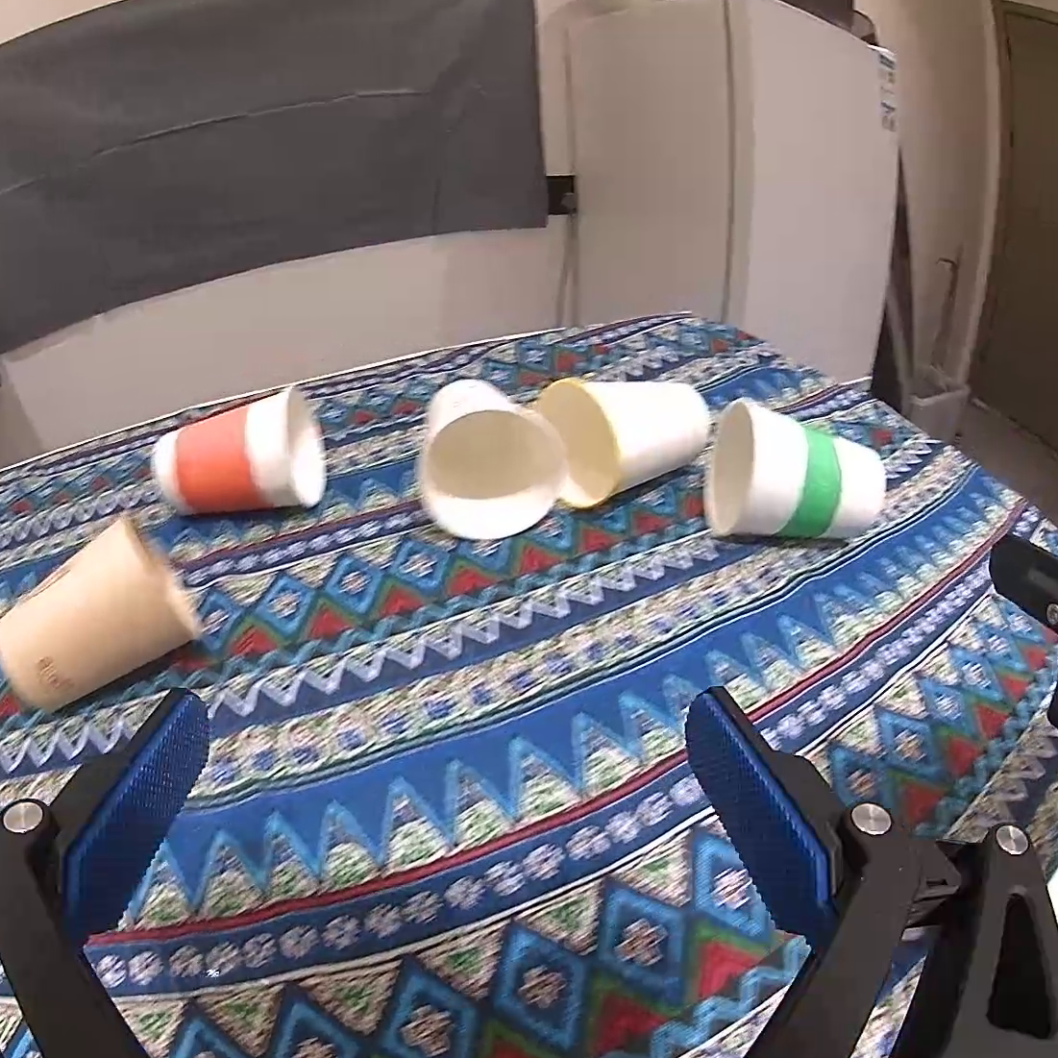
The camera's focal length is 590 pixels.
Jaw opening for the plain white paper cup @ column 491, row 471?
about 75 mm

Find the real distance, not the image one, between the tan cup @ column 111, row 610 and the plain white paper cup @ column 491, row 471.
about 194 mm

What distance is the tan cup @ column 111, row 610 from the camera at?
about 215 mm

